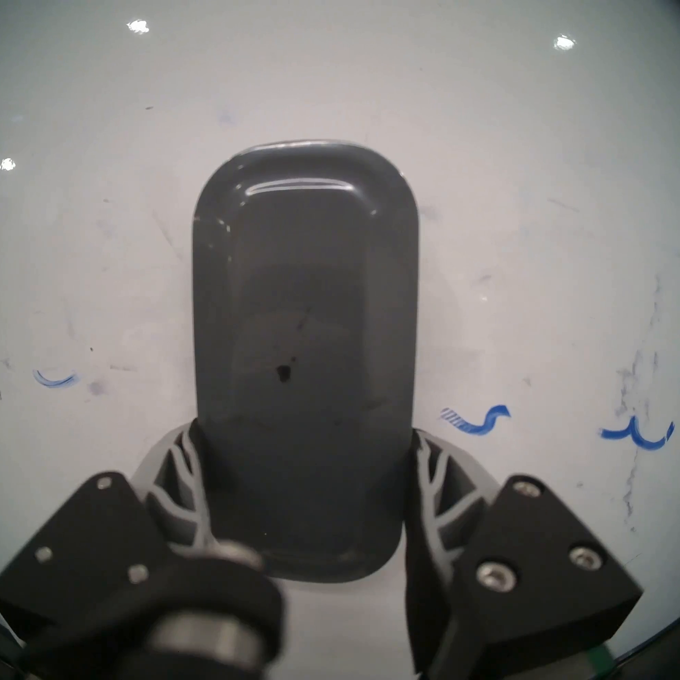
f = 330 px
To grasp the eraser located at 304,342, the gripper must open about 6.1 centimeters.
The distance separating the whiteboard located at 546,190 and the eraser located at 304,342 is roughly 8.6 centimeters.
The camera sees the whiteboard located at 546,190 at a depth of 9.2 centimeters.
